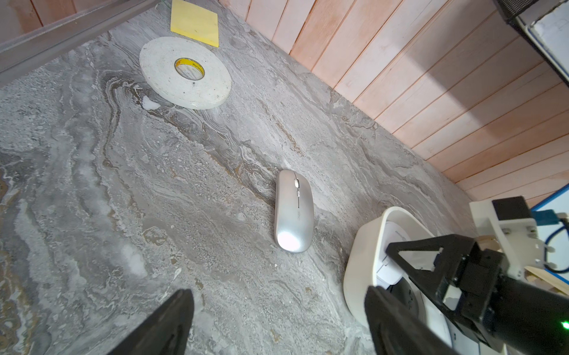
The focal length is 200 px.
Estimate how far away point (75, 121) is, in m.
0.210
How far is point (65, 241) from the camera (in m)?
0.170
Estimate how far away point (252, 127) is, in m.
0.315
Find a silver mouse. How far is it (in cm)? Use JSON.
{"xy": [295, 205], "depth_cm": 26.0}
